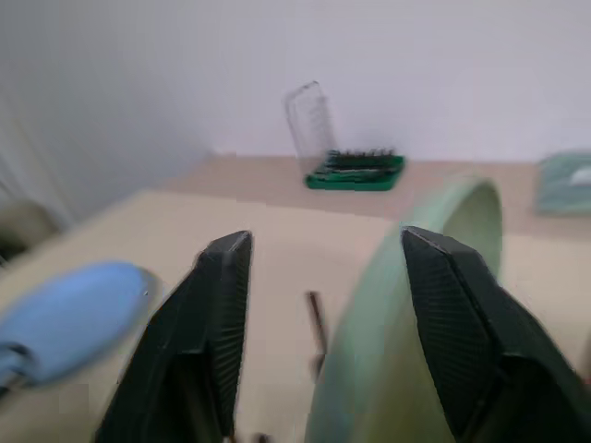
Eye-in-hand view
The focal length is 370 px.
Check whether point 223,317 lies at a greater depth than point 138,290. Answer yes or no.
No

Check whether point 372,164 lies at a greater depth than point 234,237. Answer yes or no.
Yes

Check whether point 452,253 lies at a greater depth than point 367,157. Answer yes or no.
No

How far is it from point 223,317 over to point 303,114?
64.3 cm

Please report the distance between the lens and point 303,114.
67.2 cm

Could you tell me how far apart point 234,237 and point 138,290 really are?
41.7 cm

